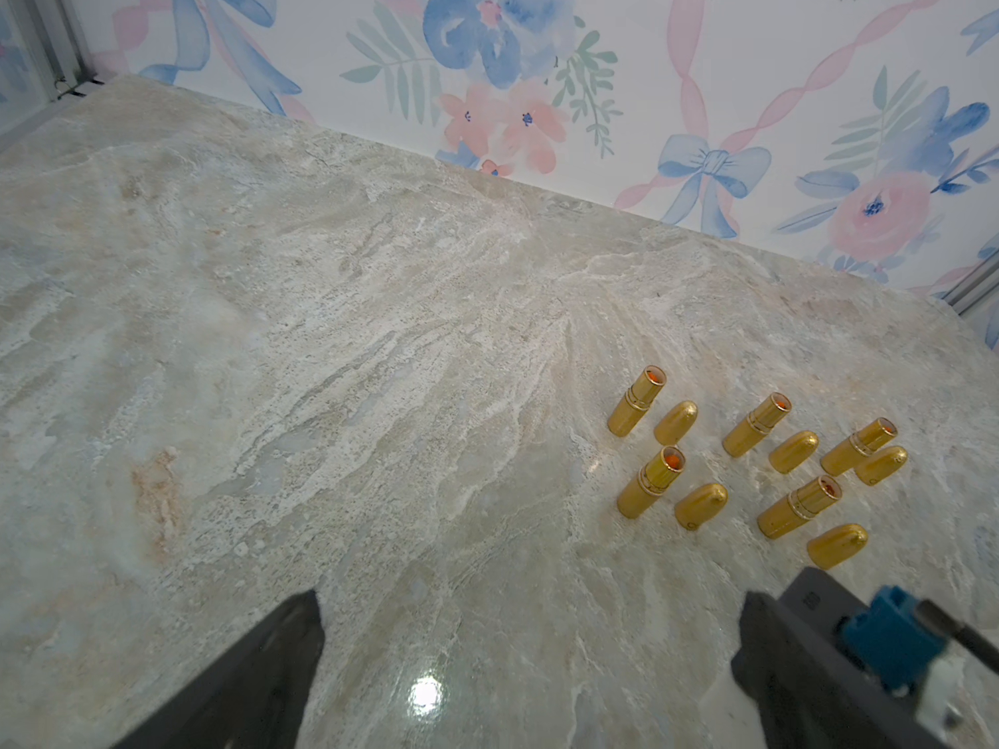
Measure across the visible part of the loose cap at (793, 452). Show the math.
Real span ~ 4.1 cm
Edges: (773, 468), (816, 434)
Apparent span = sqrt((816 - 773)**2 + (468 - 434)**2) = 55 px
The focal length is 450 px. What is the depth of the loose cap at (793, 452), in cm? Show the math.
Depth = focal length * real span / apparent span = 450 * 4.1 / 55 = 33.5 cm
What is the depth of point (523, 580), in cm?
24.8
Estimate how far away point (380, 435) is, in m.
0.277
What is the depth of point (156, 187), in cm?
35.4
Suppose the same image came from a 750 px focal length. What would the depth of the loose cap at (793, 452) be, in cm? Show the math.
Depth = focal length * real span / apparent span = 750 * 4.1 / 55 = 55.9 cm
